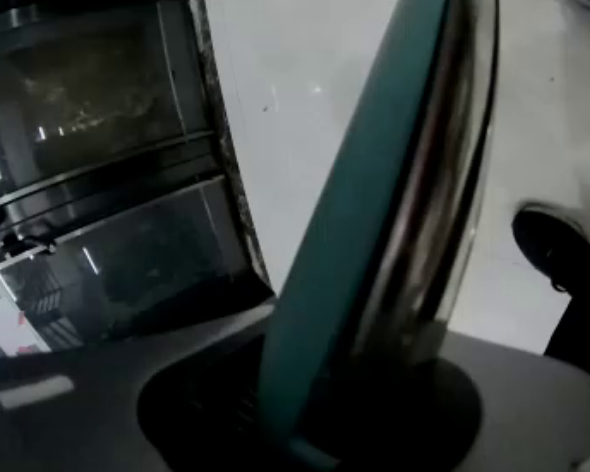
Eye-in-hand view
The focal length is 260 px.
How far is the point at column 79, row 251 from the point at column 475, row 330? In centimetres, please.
137.0
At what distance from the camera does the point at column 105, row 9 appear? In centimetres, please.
66.4
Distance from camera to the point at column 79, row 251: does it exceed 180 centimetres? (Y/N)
N
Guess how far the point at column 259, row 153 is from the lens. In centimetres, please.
84.3
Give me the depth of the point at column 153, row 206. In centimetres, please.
105.4
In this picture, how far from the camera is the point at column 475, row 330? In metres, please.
0.514
